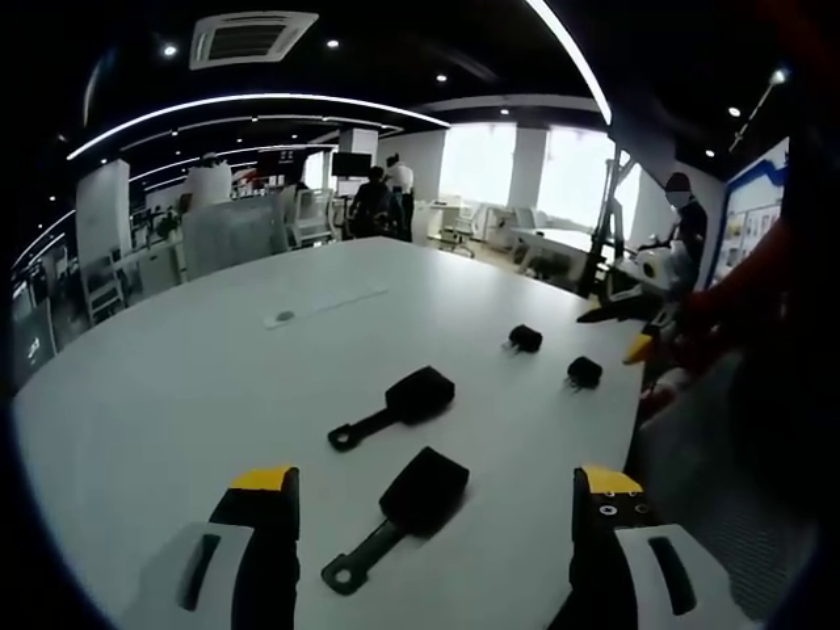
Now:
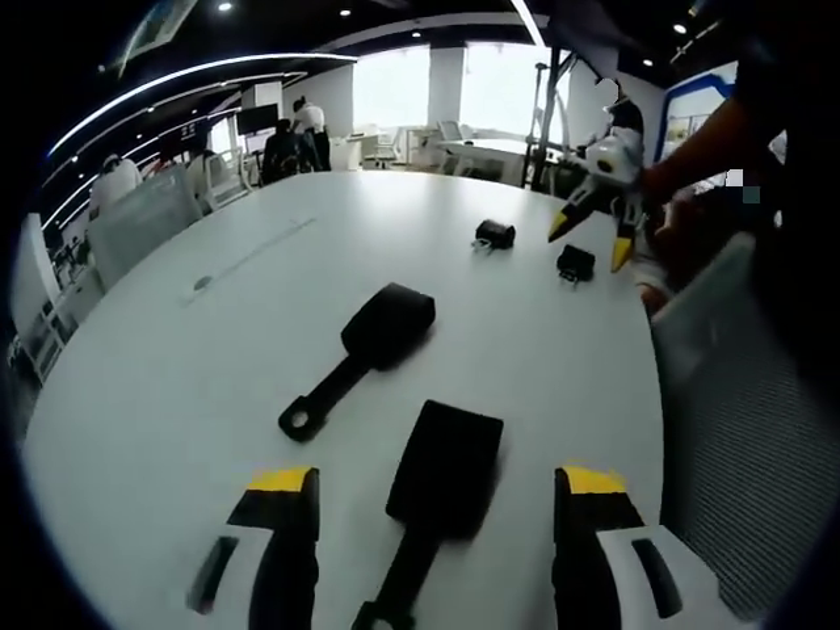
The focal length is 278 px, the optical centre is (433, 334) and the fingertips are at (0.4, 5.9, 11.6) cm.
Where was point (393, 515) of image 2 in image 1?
[381, 506]
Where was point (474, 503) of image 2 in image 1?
[432, 514]
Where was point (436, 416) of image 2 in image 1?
[427, 458]
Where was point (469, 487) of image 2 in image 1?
[432, 503]
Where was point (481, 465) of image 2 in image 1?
[444, 491]
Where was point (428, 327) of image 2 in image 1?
[447, 403]
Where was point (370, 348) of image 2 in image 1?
[402, 407]
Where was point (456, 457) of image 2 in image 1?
[430, 482]
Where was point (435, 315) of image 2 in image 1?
[453, 396]
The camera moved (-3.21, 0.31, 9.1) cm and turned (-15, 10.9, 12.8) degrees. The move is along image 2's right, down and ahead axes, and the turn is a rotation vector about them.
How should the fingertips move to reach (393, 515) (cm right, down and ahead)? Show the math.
In image 1: (381, 506)
Lens distortion: too large to triangulate
Depth ≈ 12.3 cm
Right of the camera ≈ -2.1 cm
Down from the camera ≈ 9.5 cm
Offset = (right, down, depth) − fingertips = (-2.1, 9.5, 12.3) − (0.4, 5.9, 11.6) = (-2.5, 3.6, 0.7) cm
Is that point where the fingertips would close? no
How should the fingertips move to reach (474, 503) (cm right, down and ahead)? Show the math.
In image 1: (432, 514)
Lens distortion: too large to triangulate
Depth ≈ 12.3 cm
Right of the camera ≈ 2.1 cm
Down from the camera ≈ 8.7 cm
Offset = (right, down, depth) − fingertips = (2.1, 8.7, 12.3) − (0.4, 5.9, 11.6) = (1.7, 2.8, 0.7) cm
Is that point where the fingertips would close? no
